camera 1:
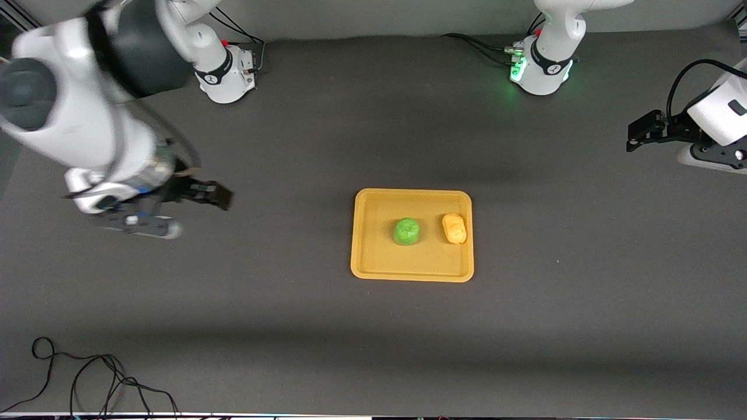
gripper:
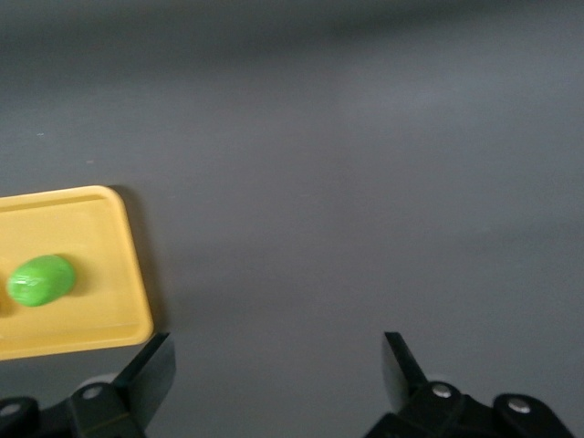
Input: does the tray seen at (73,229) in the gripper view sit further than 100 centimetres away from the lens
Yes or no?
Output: no
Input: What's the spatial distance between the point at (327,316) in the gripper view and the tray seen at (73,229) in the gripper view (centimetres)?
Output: 43 centimetres
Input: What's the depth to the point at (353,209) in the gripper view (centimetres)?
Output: 55 centimetres
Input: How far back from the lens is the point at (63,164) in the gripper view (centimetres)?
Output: 54 centimetres
